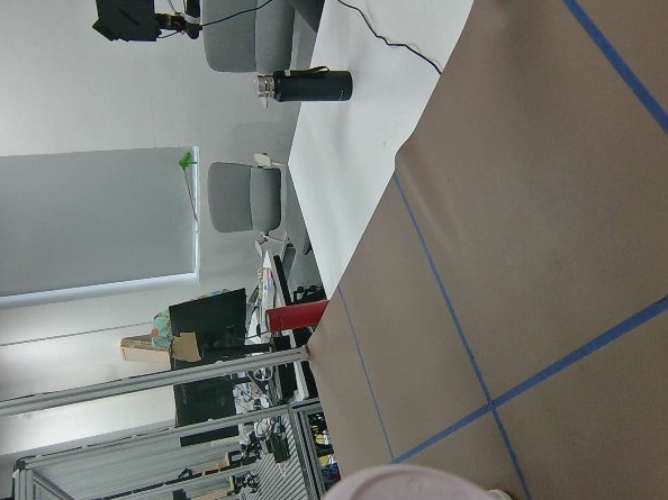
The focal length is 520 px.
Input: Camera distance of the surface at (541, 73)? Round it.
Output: 53 centimeters
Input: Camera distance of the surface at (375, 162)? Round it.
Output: 118 centimeters
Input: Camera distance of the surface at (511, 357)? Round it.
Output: 63 centimeters
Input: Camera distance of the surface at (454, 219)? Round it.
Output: 71 centimeters
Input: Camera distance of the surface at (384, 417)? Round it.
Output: 104 centimeters
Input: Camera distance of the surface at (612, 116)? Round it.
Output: 46 centimeters
